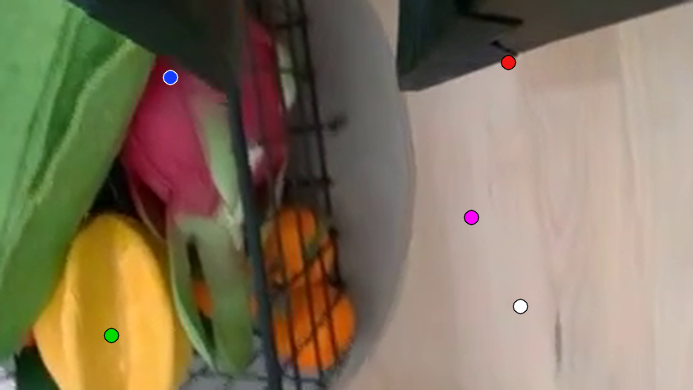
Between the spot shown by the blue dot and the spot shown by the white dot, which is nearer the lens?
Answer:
spot shown by the blue dot
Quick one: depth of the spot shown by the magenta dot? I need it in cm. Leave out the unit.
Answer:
32
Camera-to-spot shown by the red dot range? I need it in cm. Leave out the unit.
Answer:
30
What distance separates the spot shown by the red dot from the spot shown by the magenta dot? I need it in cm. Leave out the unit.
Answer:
8
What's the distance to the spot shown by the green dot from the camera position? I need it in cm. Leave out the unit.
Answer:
31
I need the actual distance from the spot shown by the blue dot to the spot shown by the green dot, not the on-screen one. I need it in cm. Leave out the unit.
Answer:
12
